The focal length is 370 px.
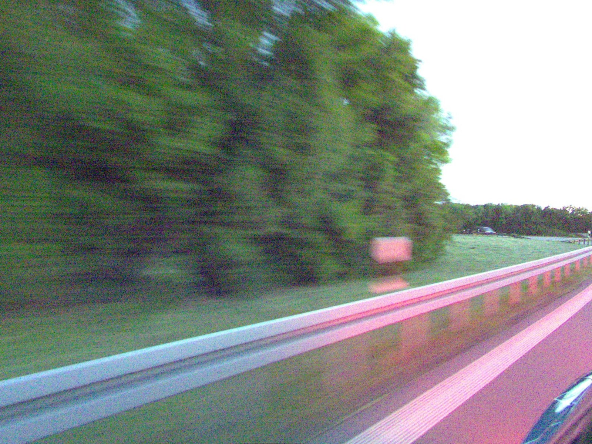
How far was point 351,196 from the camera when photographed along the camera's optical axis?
1202 cm

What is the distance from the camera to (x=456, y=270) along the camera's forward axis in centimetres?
1537

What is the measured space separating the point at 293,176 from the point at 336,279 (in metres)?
3.91

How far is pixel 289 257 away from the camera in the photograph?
963cm

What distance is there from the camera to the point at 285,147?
30.5ft

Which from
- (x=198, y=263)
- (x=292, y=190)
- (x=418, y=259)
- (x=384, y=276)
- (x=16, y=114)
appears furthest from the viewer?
(x=418, y=259)

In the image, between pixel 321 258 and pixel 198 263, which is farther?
pixel 321 258

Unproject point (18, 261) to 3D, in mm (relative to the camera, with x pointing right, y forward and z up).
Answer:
(-4919, 6210, -671)

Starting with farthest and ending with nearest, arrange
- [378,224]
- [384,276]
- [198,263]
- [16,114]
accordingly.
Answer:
[384,276]
[378,224]
[198,263]
[16,114]

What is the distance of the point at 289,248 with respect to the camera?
9494 mm

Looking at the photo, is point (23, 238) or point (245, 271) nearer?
point (23, 238)

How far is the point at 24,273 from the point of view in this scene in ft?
18.4

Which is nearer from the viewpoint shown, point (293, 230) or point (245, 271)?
point (245, 271)

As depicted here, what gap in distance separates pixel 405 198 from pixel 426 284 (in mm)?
5727

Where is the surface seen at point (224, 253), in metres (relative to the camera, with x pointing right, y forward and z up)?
(-1.47, 7.43, -0.61)

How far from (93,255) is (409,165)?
43.2 feet

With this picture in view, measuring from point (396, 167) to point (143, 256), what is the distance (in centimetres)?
976

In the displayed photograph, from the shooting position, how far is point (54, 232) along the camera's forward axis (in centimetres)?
670

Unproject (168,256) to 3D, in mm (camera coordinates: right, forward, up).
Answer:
(-2914, 8198, -759)

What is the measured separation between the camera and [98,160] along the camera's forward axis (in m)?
8.33

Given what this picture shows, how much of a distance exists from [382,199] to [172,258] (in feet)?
25.6

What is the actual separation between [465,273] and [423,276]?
1.59 metres

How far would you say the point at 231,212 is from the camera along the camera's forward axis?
8327 mm
